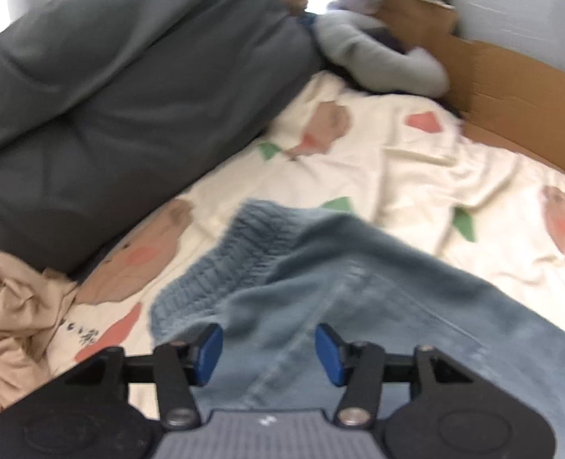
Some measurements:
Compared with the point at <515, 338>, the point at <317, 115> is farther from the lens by 294 millimeters.
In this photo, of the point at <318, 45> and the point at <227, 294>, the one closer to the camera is the point at <227, 294>.
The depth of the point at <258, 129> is 488 millimeters.
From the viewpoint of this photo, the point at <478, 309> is 204 millimeters away.
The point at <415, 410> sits 56 millimeters from the camera.
